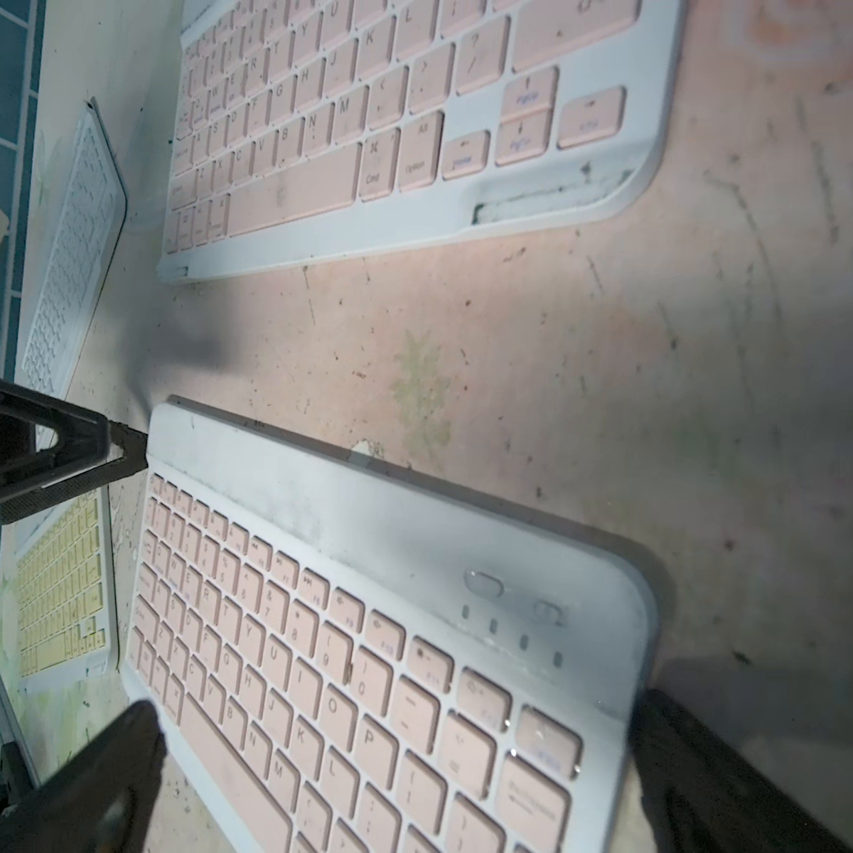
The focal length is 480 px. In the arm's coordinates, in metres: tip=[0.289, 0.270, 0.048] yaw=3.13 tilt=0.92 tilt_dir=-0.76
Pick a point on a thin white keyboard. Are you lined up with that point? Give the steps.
Thin white keyboard: pixel (97, 200)
Where the gripper would land if lowered vertically: (477, 673)
Gap right in the picture ≈ -0.324 m
Gap up in the picture ≈ 0.245 m
Picture right, in the arm's axes = (cos(yaw), sin(yaw)) = (cos(3.13), sin(3.13)) = (-1.000, 0.012)
Picture up, in the arm's axes = (-sin(yaw), cos(yaw)) = (-0.012, -1.000)
Move = gap right × picture right + gap up × picture up = -0.324 × (-1.000, 0.012) + 0.245 × (-0.012, -1.000) = (0.321, -0.249) m
Target = tip + move = (0.289, 0.270) + (0.321, -0.249) = (0.610, 0.021) m
Length of the move = √(0.321² + (-0.249)²) = 0.406 m
Lined up (within 0.02 m)? 0.406 ≥ 0.02, so no
